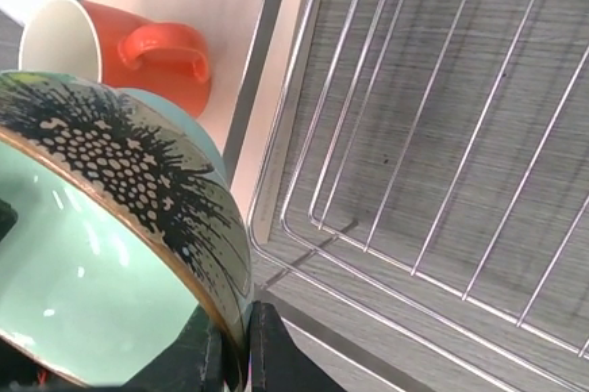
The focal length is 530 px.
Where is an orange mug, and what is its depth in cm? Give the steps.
Pixel: (150, 60)
Opposite edges: (26, 25), (209, 76)
Size in pixels = √((209 − 26)² + (76 − 25)²) = 190 px
True size ≈ 11.3 cm
Distance from the camera = focal length × true size / size in pixels = 530 × 11.3 / 190 = 31.5 cm
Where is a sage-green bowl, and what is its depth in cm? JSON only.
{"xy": [103, 165], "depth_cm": 10.2}
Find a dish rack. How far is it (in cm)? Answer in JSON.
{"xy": [478, 226], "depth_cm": 29.3}
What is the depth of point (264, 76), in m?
0.334
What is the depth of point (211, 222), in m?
0.118
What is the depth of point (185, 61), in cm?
32.5
